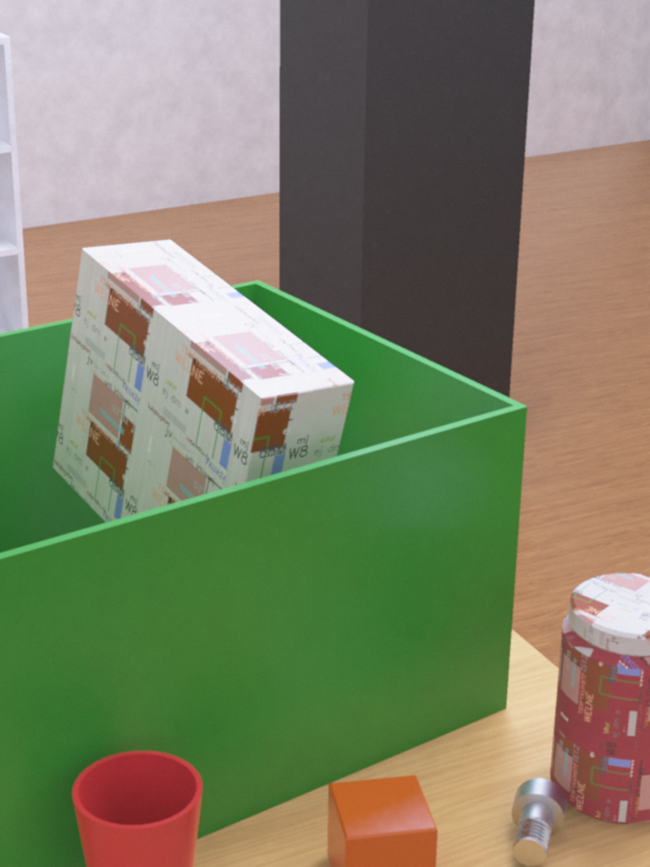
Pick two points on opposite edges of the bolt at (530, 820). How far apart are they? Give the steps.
Physical size ≈ 2.9 cm
Edge pixels: (512, 817), (560, 827)
Size in pixels = √((560 - 512)² + (827 - 817)²) = 49 px
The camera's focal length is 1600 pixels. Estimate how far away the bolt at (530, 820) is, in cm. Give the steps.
Distance from the camera = focal length × physical size / size in pixels = 1600 × 2.9 / 49 = 94.7 cm
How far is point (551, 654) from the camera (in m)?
2.53
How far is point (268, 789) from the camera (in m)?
0.96
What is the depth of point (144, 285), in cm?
100.1
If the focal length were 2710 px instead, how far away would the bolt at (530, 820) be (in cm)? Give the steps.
Distance from the camera = focal length × physical size / size in pixels = 2710 × 2.9 / 49 = 160.4 cm
